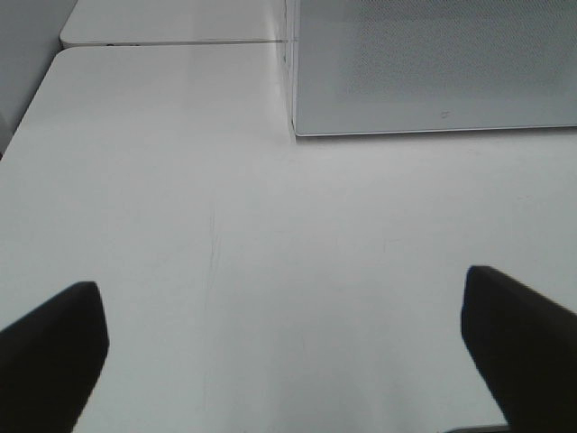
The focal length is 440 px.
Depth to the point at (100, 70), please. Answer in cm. 64.6 centimeters
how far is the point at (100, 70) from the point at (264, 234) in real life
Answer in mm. 379 millimeters
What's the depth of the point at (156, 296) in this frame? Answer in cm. 41.1 centimeters
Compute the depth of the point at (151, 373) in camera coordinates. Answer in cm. 36.6 centimeters
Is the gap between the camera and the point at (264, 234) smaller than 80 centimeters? yes
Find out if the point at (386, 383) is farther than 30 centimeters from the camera yes
